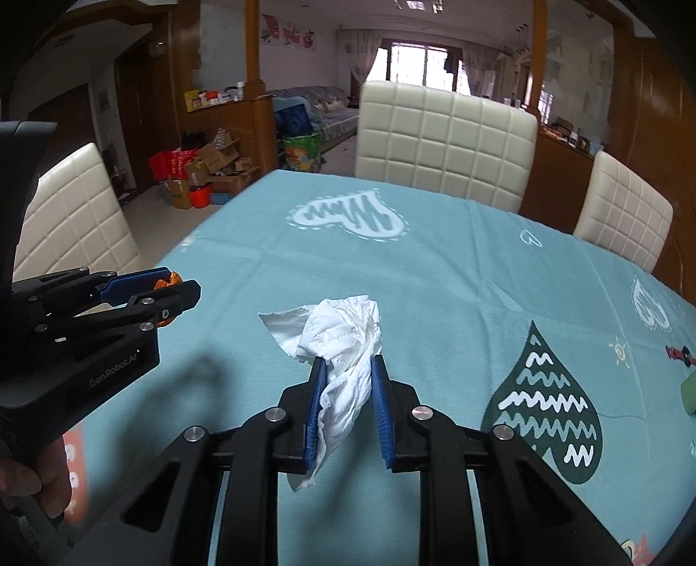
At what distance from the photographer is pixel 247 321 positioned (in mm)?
232

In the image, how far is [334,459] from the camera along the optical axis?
0.153 metres

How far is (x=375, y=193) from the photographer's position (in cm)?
41.8

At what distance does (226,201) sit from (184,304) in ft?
7.402

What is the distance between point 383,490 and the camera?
0.138 m

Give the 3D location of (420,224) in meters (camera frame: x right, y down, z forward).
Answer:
(0.101, -0.100, 0.354)

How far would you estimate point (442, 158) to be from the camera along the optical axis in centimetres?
49.8

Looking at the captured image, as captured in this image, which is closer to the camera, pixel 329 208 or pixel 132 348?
pixel 132 348

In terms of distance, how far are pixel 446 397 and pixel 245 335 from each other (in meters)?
0.174

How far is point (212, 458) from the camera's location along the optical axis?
0.060m

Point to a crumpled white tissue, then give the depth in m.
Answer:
(339,344), 0.125 m

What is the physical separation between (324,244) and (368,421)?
20.8 centimetres

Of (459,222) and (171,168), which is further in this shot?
(171,168)

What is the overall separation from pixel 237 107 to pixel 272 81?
1.773m

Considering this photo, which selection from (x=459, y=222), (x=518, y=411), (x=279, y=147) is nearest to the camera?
(x=518, y=411)

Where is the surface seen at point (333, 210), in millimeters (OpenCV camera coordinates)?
(-21, -125, 375)

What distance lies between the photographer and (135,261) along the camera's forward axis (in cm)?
50.5

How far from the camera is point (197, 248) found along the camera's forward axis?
31.1 cm
